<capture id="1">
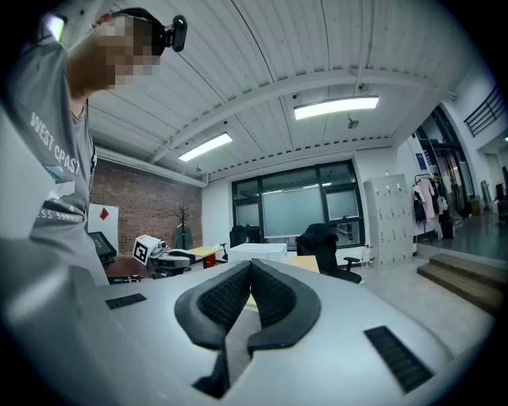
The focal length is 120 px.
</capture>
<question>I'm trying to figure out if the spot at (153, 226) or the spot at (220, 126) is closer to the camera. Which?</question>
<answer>spot at (220, 126)</answer>
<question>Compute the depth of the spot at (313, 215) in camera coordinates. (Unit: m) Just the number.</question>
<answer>3.0</answer>
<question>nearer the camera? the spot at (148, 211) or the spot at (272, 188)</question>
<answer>spot at (148, 211)</answer>
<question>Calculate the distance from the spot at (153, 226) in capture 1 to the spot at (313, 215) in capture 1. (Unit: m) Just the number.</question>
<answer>4.0</answer>
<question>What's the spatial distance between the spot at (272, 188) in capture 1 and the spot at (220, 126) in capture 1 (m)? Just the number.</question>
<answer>2.3</answer>
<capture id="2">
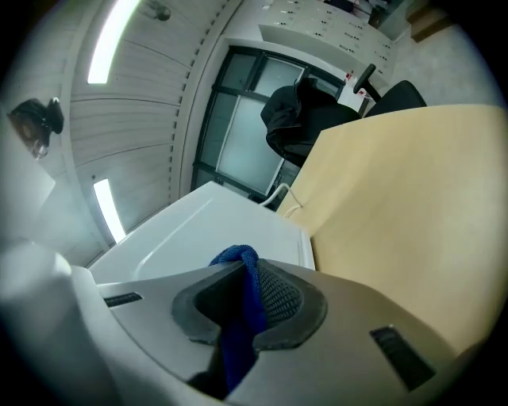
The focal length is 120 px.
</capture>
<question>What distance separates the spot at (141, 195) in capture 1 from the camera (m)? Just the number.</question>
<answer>2.2</answer>
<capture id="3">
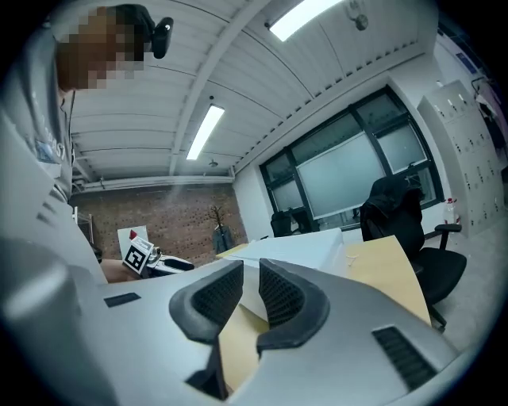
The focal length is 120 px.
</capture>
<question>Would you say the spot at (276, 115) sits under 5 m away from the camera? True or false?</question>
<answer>True.</answer>
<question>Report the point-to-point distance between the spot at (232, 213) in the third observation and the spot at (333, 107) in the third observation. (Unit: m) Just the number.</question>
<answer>3.7</answer>
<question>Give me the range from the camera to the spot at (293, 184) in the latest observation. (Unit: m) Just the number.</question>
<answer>2.8</answer>
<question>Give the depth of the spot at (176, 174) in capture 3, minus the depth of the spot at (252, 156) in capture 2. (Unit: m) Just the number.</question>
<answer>0.7</answer>
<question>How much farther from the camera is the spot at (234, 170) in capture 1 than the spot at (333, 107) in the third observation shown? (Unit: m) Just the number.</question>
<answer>2.1</answer>
